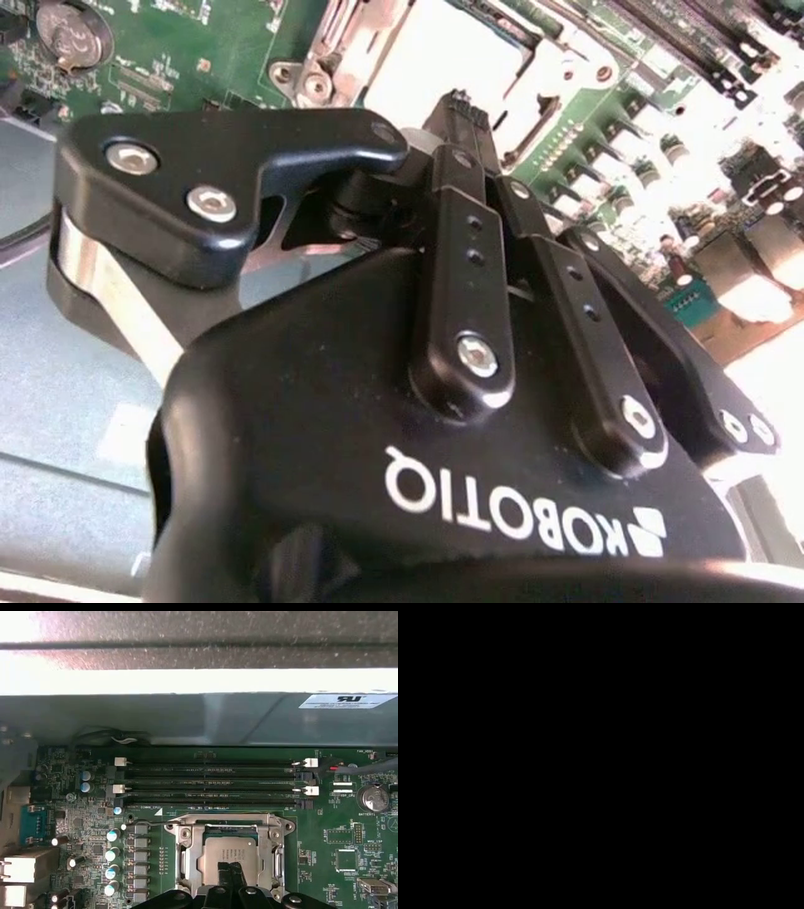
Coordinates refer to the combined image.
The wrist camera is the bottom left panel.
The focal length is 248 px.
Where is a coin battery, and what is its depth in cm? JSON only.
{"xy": [373, 797], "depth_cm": 19.0}
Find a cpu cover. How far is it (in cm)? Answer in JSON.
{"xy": [186, 860], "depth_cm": 18.9}
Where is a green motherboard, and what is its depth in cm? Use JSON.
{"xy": [349, 840], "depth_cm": 19.4}
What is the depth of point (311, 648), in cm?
5.2
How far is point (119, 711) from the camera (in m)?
0.13
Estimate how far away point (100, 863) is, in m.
0.20
